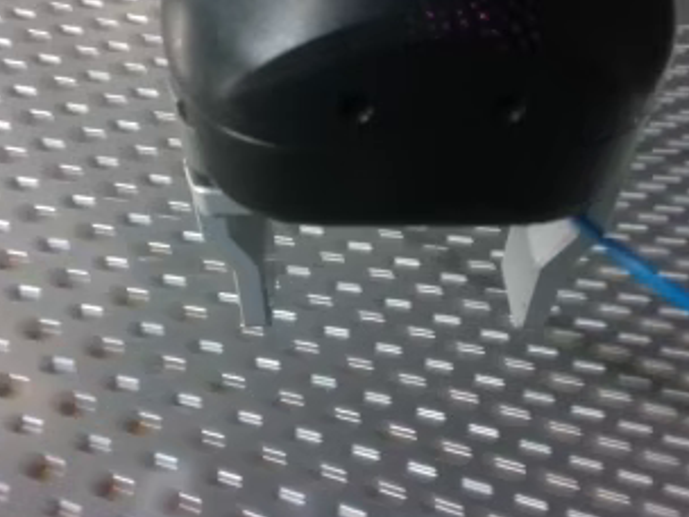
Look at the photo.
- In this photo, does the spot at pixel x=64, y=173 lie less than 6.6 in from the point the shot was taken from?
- no
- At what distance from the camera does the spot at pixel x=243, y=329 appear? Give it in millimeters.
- Approximately 234 mm.
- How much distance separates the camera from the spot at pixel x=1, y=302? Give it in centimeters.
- It's roughly 21.7 cm from the lens.
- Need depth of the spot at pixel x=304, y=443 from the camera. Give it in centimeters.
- It's roughly 21.6 cm from the lens.
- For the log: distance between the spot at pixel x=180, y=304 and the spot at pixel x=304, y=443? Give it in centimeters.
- Best guess: 6.3 cm.
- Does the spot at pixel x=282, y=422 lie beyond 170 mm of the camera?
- yes
